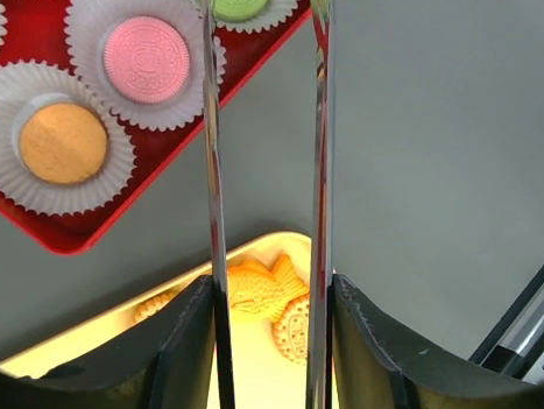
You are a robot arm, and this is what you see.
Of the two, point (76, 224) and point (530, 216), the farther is point (530, 216).
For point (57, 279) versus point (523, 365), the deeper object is point (523, 365).
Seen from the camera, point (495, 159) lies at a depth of 33 cm.
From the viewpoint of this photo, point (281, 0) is 25 cm away.
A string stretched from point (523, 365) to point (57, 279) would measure 35 cm.
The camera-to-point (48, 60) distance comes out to 24 cm.
